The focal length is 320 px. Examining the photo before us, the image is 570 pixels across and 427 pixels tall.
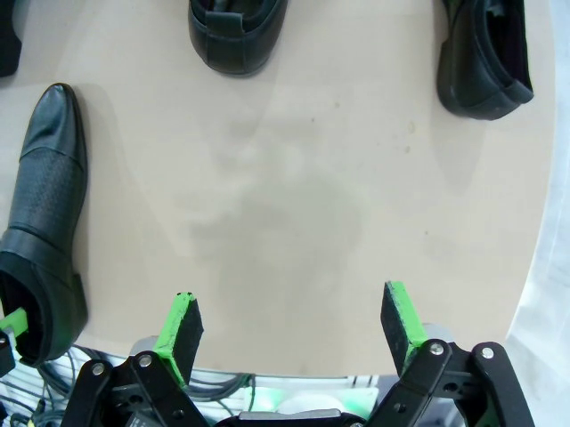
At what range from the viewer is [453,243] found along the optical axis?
319 mm

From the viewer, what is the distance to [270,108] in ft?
0.91

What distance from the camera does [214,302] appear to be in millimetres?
314

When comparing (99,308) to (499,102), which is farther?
(99,308)

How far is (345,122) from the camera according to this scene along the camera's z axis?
0.933 ft

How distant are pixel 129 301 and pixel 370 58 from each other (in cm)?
34.5

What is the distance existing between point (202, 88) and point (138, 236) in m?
0.15

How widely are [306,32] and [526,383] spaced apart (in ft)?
5.09

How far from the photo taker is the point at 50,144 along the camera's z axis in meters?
0.23

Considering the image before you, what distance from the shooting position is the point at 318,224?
0.30 meters

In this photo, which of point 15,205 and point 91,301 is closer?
point 15,205

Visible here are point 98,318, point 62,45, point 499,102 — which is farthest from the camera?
point 98,318

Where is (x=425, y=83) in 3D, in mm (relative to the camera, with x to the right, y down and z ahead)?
(140, -139, 280)

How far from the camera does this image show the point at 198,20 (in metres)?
0.18

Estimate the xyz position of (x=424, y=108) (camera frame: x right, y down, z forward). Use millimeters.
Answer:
(139, -113, 286)

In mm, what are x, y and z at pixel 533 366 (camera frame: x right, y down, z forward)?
(1087, 628, 1001)

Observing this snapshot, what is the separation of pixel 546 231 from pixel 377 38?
1424mm

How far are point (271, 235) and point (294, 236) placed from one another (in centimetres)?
2.2

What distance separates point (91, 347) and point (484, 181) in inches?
19.42

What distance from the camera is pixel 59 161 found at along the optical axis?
234mm

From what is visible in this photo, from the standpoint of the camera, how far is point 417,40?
0.883ft

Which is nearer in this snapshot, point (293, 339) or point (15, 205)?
point (15, 205)

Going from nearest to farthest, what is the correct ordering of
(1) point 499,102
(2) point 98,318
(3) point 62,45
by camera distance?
(1) point 499,102, (3) point 62,45, (2) point 98,318
